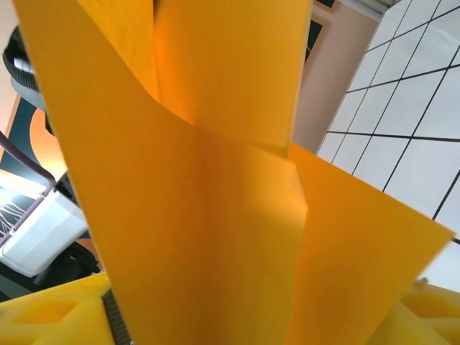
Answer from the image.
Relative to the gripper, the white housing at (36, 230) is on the left.
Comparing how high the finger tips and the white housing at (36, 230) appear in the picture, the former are lower.
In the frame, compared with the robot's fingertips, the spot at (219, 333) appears lower.
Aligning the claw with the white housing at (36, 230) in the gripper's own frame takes 22.4 cm left and 12.7 cm down.
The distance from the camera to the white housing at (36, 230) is 32.1 cm.
